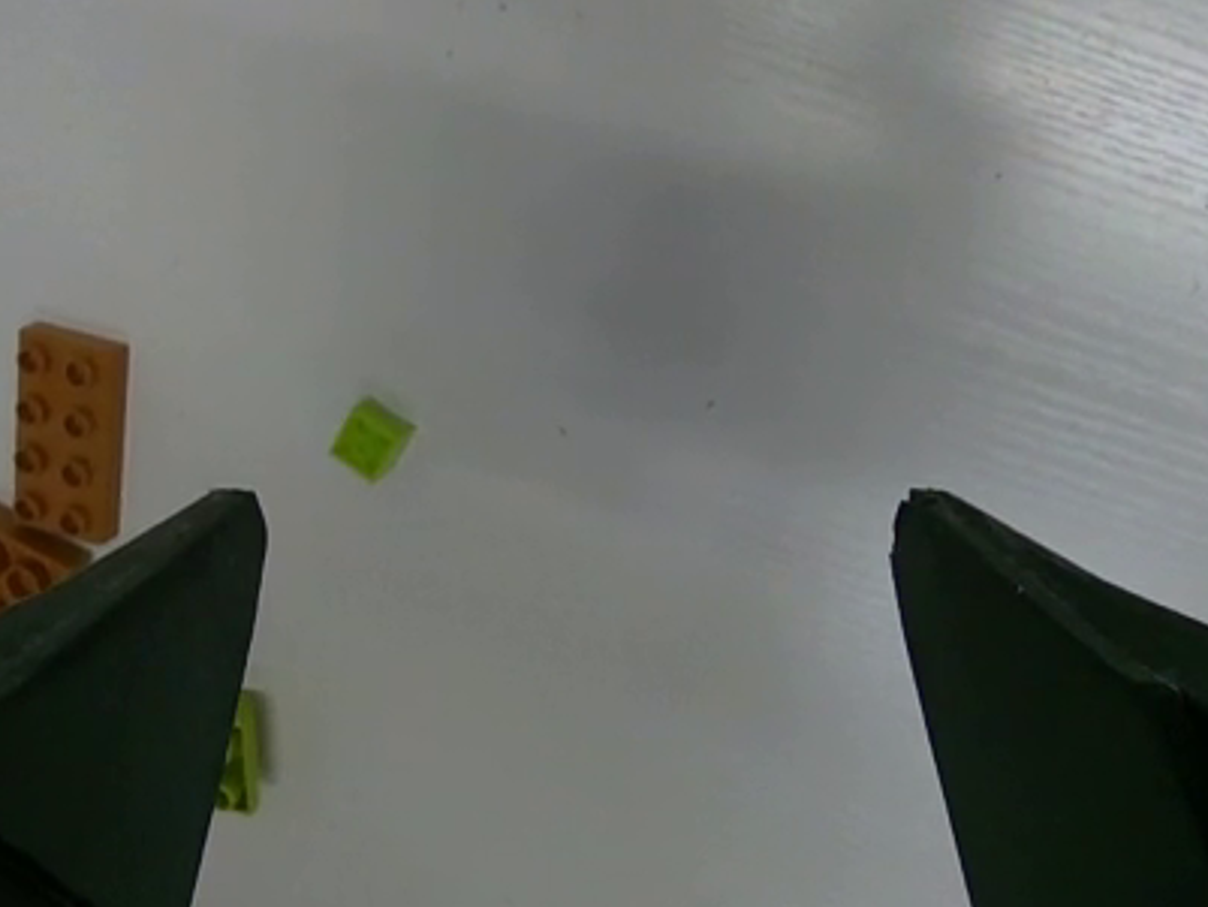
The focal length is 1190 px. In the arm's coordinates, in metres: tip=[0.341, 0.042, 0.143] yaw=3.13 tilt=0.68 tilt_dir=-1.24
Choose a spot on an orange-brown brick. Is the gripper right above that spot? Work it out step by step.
Orange-brown brick: pixel (70, 435)
Where the gripper would land: (749, 294)
Error right in the picture ≈ -0.197 m
Error up in the picture ≈ -0.047 m
Picture right, in the arm's axes = (cos(yaw), sin(yaw)) = (cos(3.13), sin(3.13)) = (-1.000, 0.012)
Picture up, in the arm's axes = (-sin(yaw), cos(yaw)) = (-0.012, -1.000)
Move = error right × picture right + error up × picture up = -0.197 × (-1.000, 0.012) + (-0.047) × (-0.012, -1.000) = (0.198, 0.045) m
New position = tip + move = (0.341, 0.042) + (0.198, 0.045) = (0.539, 0.087) m
Distance to move = √(0.198² + 0.045²) = 0.203 m
Lined up (within 0.02 m)? 0.203 ≥ 0.02, so no
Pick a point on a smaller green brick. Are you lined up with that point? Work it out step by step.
Smaller green brick: pixel (372, 441)
Where the gripper would land: (749, 294)
Error right in the picture ≈ -0.103 m
Error up in the picture ≈ -0.043 m
Picture right, in the arm's axes = (cos(yaw), sin(yaw)) = (cos(3.13), sin(3.13)) = (-1.000, 0.012)
Picture up, in the arm's axes = (-sin(yaw), cos(yaw)) = (-0.012, -1.000)
Move = error right × picture right + error up × picture up = -0.103 × (-1.000, 0.012) + (-0.043) × (-0.012, -1.000) = (0.104, 0.042) m
New position = tip + move = (0.341, 0.042) + (0.104, 0.042) = (0.445, 0.084) m
Distance to move = √(0.104² + 0.042²) = 0.112 m
Lined up (within 0.02 m)? 0.112 ≥ 0.02, so no
